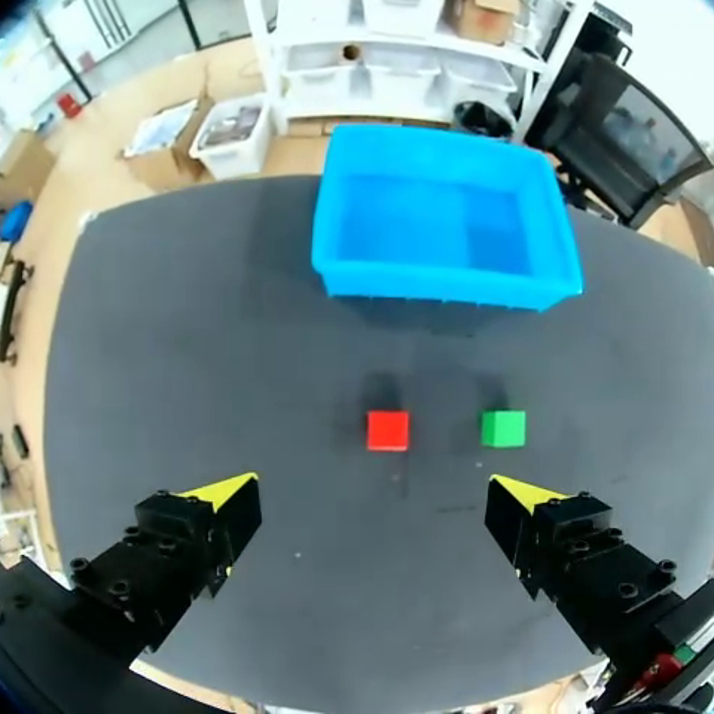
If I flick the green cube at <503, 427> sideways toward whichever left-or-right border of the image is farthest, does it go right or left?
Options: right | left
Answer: left
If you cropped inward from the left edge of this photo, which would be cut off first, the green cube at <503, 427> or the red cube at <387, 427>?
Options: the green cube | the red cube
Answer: the red cube
